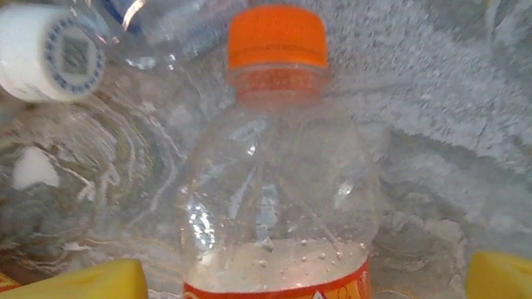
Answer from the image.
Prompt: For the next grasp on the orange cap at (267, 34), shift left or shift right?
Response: Relative to the end effector, the orange cap at (267, 34) falls on the left.

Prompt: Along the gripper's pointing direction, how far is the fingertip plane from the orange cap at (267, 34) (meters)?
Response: Moving straight along its axis, the tool tip reaches the level of the orange cap at (267, 34) after 0.035 m.

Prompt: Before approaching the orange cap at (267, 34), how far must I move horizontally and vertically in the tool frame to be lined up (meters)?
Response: Aligning the claw with the orange cap at (267, 34) in the gripper frame takes 0.010 m left and 0.052 m up.

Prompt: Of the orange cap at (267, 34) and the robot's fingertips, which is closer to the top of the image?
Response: The orange cap at (267, 34) is closer to the top edge than the robot's fingertips.

